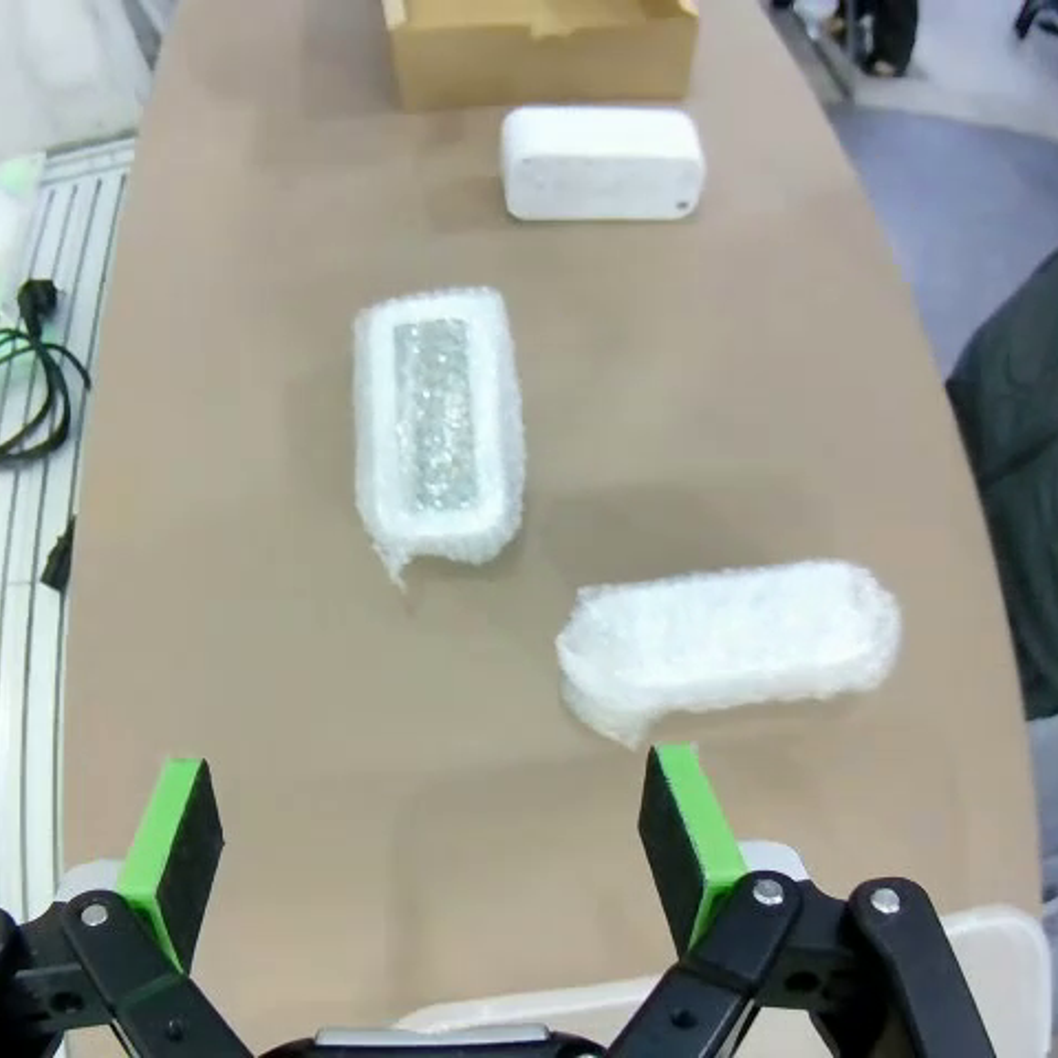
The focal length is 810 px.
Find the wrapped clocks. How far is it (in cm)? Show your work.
Pixel: (439, 426)
Endpoints: (435, 294), (442, 557)
Span in the image = √((442 − 435)² + (557 − 294)²) = 263 px
Real span ≈ 14.7 cm
Depth = focal length × real span ÷ span in the image = 810 × 14.7 ÷ 263 = 45.3 cm
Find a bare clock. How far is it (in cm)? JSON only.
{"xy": [602, 166], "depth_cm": 48.1}
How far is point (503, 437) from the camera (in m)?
0.421
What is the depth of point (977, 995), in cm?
29.6
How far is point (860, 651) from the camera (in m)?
0.350
